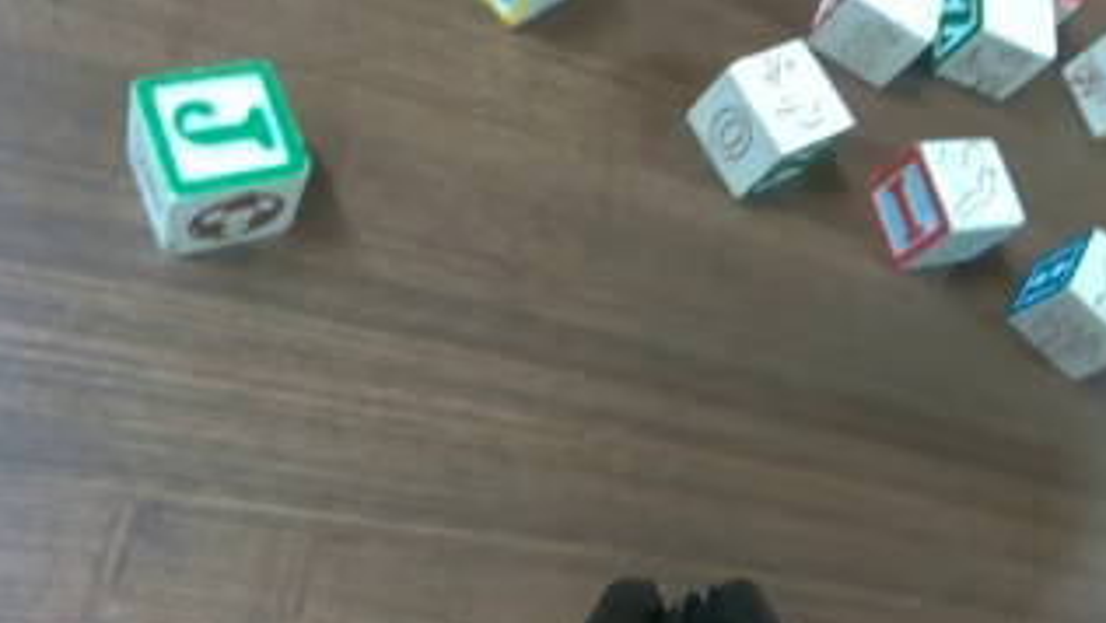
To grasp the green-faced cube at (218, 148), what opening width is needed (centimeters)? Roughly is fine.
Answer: Roughly 3 cm.
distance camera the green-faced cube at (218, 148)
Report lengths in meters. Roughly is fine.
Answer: Roughly 0.24 m.
